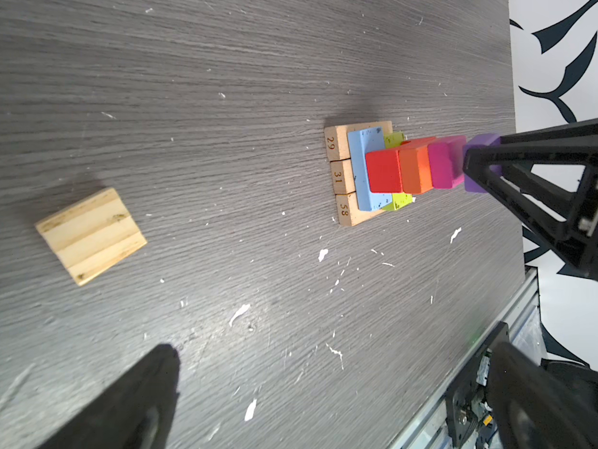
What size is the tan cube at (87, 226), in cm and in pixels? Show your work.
Real span ≈ 2.9 cm
Opposite edges: (73, 205), (112, 265)
Span in pixels = √((112 − 73)² + (265 − 205)²) = 72 px
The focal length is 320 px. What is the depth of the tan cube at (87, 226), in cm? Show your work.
Distance from the camera = focal length × real span / span in pixels = 320 × 2.9 / 72 = 12.9 cm
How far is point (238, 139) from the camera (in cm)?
20.5
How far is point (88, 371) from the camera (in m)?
0.15
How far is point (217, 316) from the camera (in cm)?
19.3
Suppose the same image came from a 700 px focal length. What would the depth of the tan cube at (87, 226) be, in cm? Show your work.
Distance from the camera = focal length × real span / span in pixels = 700 × 2.9 / 72 = 28.2 cm
